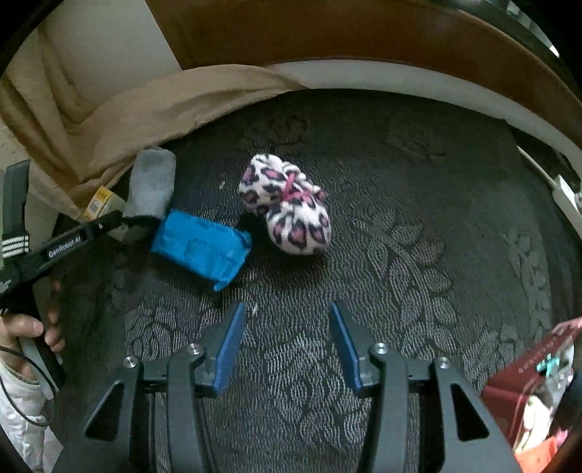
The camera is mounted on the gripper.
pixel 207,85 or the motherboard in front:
no motherboard in view
pixel 404,92 → pixel 98,300 length (cm):
48.2
the blue pack distance from viewpoint (cm):
17.0
